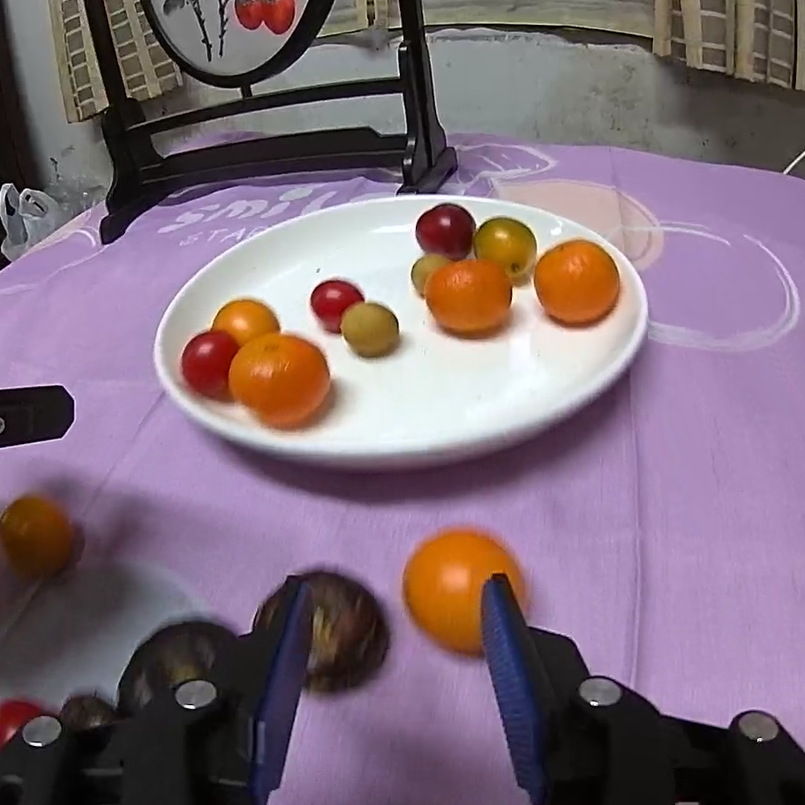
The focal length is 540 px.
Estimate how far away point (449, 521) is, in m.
0.205
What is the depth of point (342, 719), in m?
0.155
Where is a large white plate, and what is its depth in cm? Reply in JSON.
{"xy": [453, 399], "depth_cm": 24.5}
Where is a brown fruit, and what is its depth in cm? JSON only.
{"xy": [336, 628], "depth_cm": 15.7}
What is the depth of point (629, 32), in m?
0.686
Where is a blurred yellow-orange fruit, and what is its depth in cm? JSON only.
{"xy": [36, 535], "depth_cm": 18.6}
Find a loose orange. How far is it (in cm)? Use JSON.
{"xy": [453, 583], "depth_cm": 15.3}
